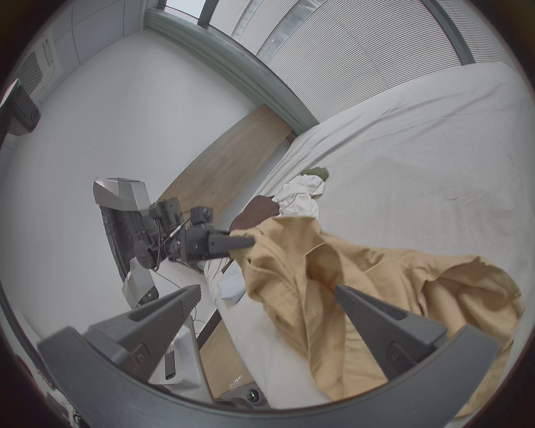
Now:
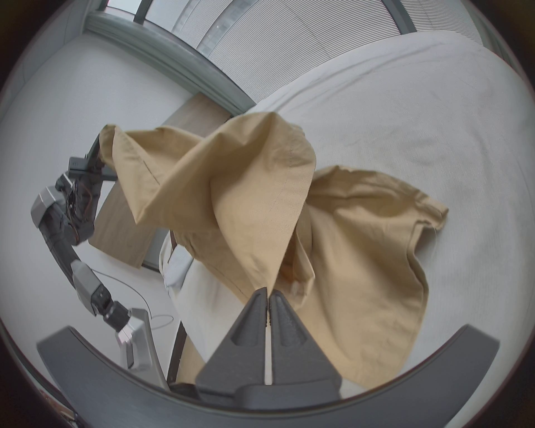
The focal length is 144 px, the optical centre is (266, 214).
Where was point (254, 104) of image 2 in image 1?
[317, 122]
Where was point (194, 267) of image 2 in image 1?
hidden
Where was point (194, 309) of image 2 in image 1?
[256, 333]
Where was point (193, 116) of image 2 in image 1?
[257, 127]
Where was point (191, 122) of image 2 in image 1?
[255, 133]
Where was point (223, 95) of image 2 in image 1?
[287, 110]
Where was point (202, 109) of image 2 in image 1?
[266, 122]
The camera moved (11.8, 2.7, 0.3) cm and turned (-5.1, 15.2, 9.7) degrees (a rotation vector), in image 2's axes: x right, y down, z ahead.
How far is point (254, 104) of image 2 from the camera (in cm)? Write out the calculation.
In image 1: (317, 122)
Lens distortion: too large to triangulate
Estimated depth ≈ 108.9 cm
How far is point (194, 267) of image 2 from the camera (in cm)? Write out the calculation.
In image 1: hidden, so can't triangulate
Estimated depth ≈ 37.7 cm
